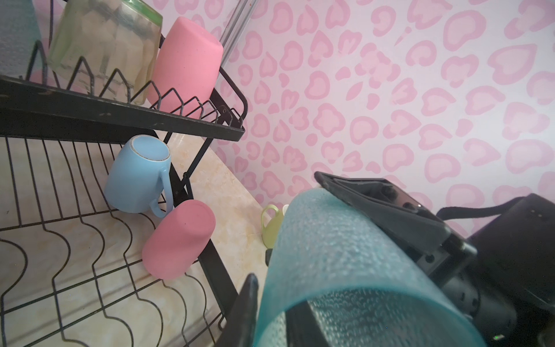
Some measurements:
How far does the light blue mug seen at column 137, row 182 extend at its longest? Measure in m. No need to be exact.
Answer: My estimate is 0.12m.
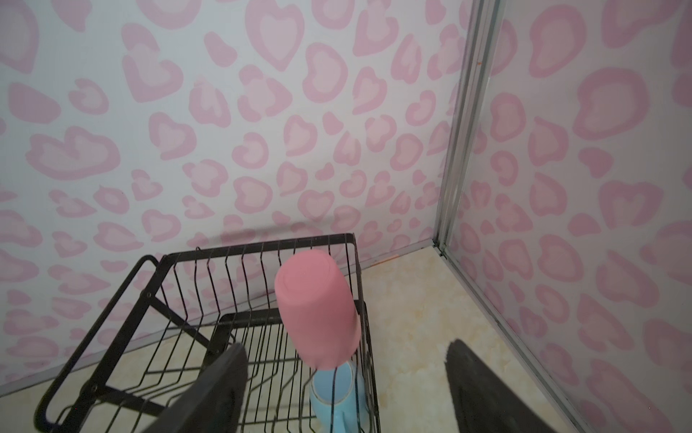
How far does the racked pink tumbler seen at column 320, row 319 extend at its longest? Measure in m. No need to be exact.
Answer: My estimate is 0.12m.
